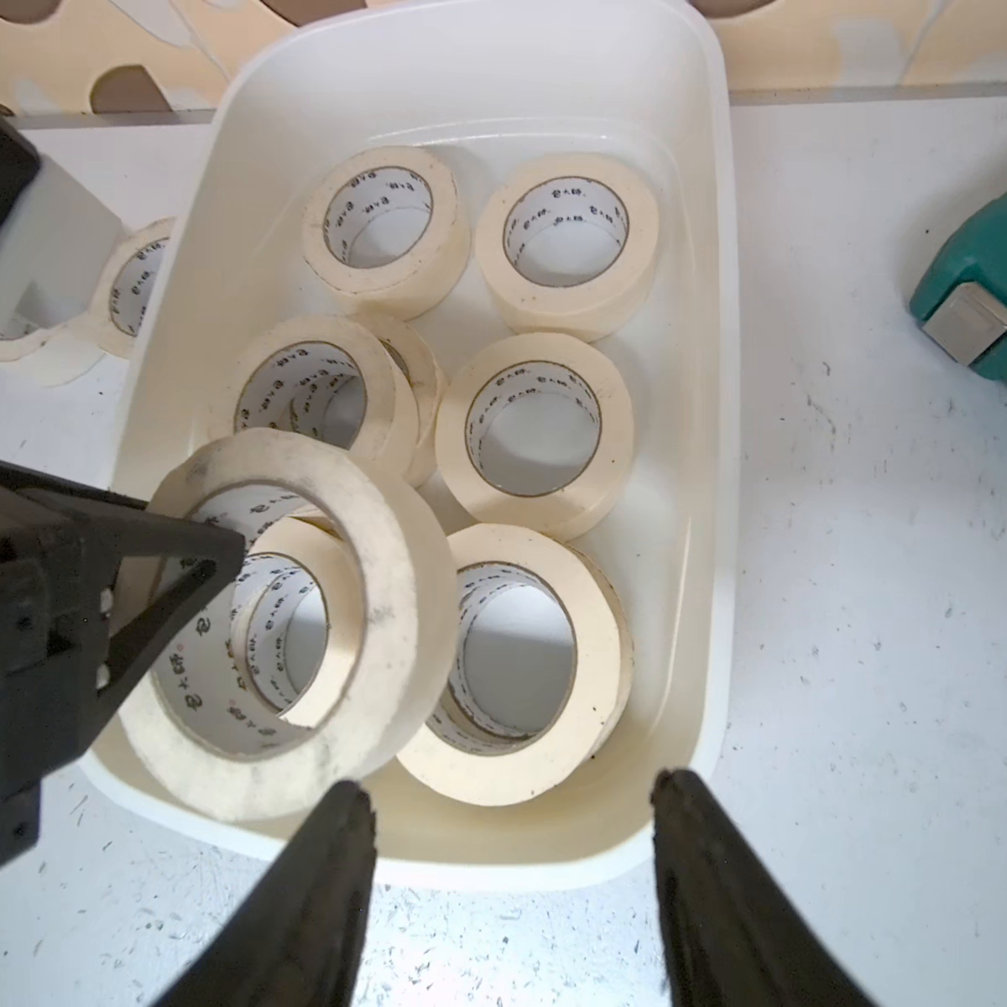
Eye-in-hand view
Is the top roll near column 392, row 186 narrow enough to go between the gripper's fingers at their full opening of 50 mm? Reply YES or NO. NO
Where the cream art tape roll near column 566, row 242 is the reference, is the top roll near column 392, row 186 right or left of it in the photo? left
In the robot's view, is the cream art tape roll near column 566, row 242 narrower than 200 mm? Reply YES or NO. YES
